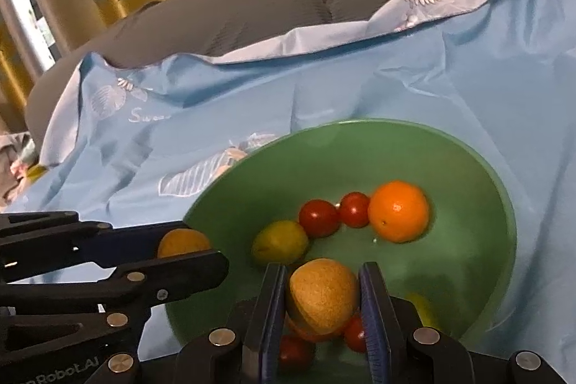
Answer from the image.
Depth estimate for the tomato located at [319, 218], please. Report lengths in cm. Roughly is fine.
That's 27 cm.
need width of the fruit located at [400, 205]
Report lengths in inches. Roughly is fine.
Roughly 2 in.
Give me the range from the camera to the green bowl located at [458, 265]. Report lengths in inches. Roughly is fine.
I'd say 8 in.
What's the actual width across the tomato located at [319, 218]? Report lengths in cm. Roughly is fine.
Maybe 3 cm.
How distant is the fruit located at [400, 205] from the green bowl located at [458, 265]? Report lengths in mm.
58 mm
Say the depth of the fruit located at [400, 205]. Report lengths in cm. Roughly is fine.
23 cm, roughly.
